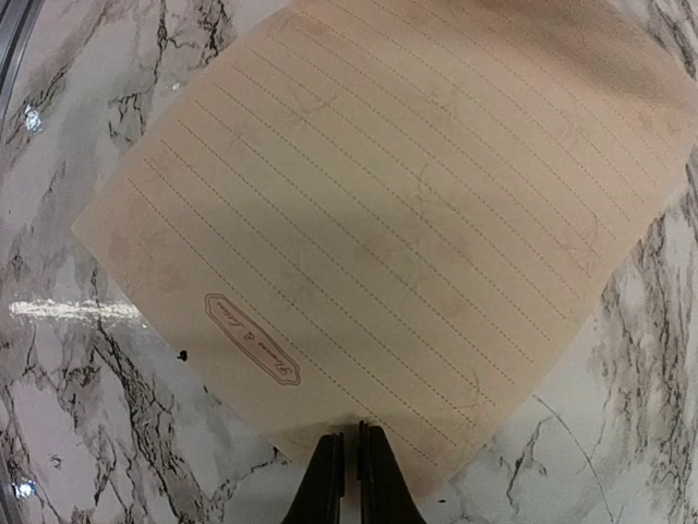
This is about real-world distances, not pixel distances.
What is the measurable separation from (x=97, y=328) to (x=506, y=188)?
132 millimetres

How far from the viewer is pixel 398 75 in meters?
0.105

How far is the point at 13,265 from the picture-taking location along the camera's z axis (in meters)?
0.105

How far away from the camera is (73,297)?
0.103 metres

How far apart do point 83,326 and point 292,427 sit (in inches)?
2.94

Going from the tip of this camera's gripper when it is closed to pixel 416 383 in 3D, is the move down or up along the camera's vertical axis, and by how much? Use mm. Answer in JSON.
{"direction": "up", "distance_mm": 18}

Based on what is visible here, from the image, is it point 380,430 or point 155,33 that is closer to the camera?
point 380,430

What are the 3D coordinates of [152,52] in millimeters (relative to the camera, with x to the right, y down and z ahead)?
(-68, -74, 110)

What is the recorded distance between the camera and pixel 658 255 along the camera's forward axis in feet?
0.320

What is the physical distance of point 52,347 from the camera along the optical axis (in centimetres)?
10.1

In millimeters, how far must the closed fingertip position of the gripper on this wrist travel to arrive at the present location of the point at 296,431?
14

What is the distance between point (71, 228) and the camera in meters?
0.105

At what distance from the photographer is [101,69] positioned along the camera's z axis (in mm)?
110

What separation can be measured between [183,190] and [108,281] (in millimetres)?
38

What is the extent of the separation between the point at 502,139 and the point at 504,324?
0.055 m

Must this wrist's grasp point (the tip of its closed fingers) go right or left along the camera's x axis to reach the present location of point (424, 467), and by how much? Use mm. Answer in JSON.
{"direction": "right", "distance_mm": 23}

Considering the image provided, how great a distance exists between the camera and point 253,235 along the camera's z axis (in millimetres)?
102

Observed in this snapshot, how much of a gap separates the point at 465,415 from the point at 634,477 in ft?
0.259

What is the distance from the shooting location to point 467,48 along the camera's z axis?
0.106 metres

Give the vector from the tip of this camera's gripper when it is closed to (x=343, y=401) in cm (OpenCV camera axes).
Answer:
(0.0, -1.4, 0.4)

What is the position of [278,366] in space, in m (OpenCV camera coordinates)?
(-0.017, 0.029, 0.099)

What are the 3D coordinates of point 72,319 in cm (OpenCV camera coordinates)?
(-8.8, 2.0, 10.2)

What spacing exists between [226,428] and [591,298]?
116 millimetres
